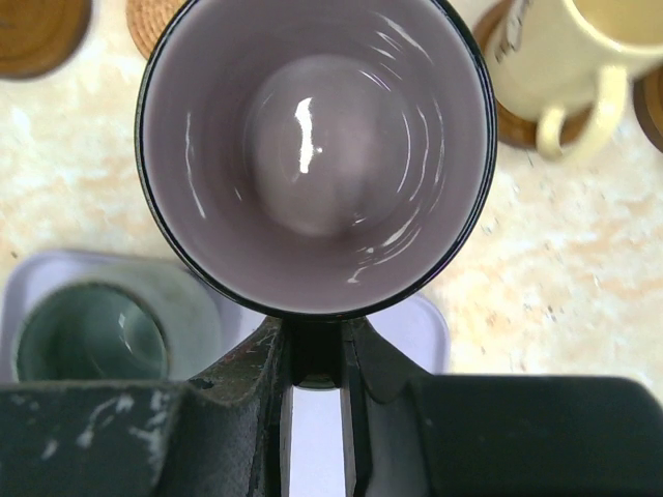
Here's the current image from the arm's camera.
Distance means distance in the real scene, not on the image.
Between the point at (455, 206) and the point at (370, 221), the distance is 3.1 cm.
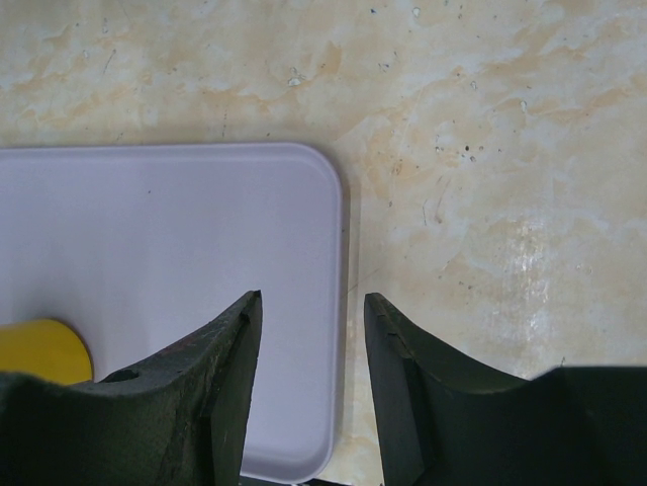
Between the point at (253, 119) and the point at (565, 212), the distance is 19.8 cm.
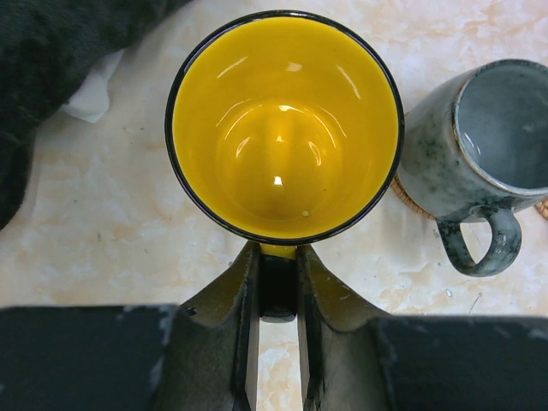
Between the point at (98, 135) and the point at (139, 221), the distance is 7.8 cm.
